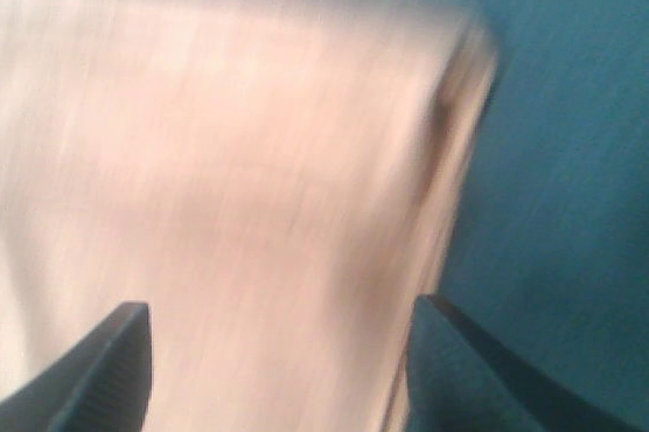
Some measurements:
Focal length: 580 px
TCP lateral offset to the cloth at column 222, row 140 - 1.7cm to the left
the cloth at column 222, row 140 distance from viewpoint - 20.3cm
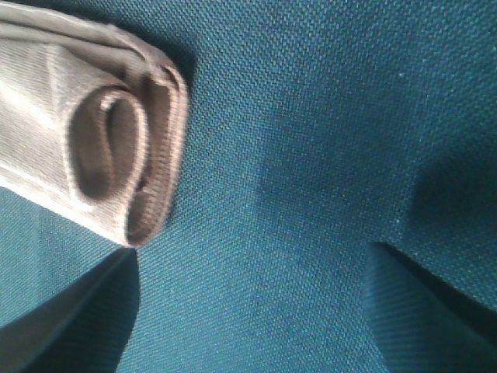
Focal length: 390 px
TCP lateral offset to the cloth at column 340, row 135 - 3.5cm to the right
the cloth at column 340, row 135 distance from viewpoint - 14.5cm
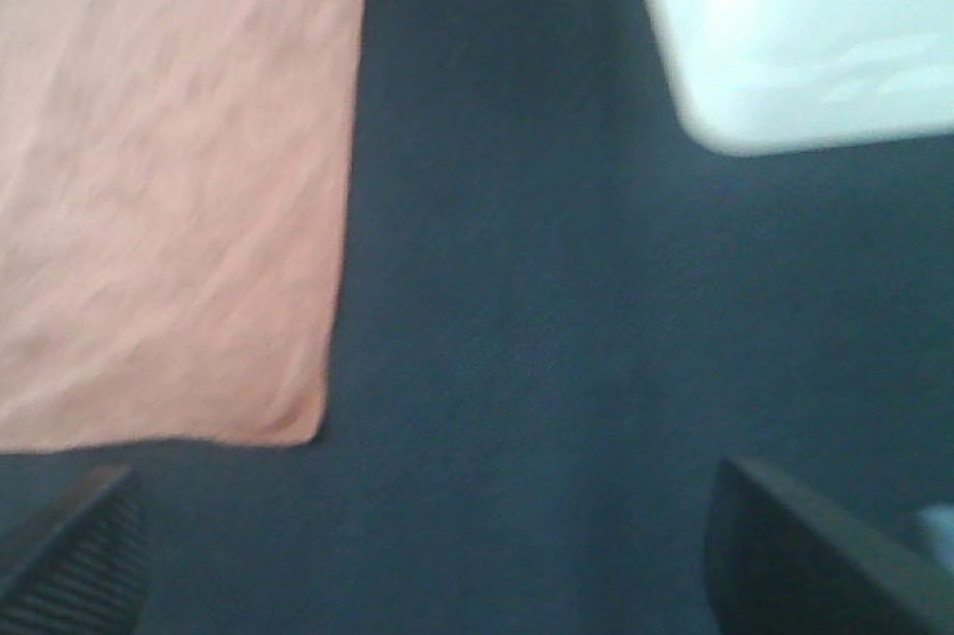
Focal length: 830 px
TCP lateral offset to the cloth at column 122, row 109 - 16.0cm to the left
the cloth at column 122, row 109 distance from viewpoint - 47.2cm
